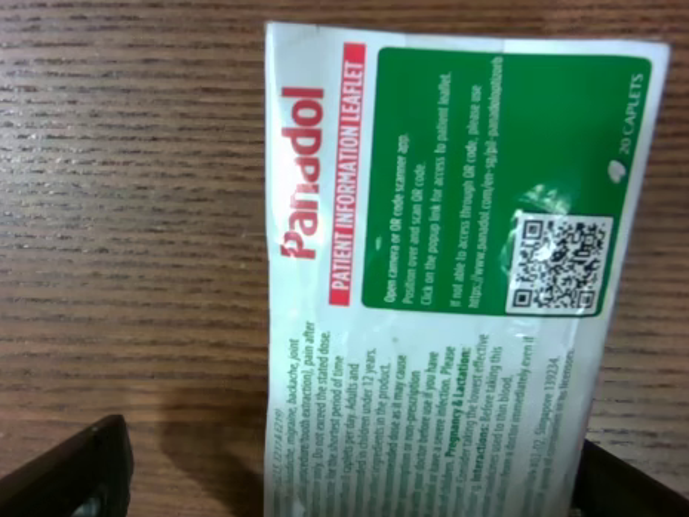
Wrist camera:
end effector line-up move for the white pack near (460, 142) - right by 1.5 centimeters / up by 6.0 centimeters
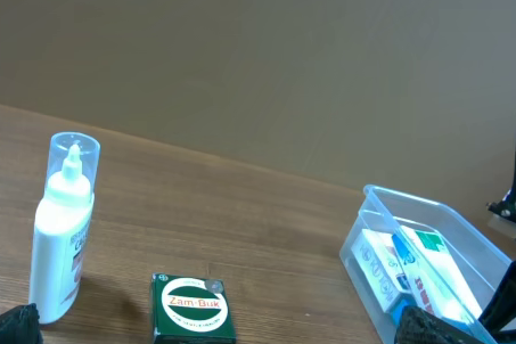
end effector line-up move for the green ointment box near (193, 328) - left by 2.1 centimeters / down by 14.3 centimeters
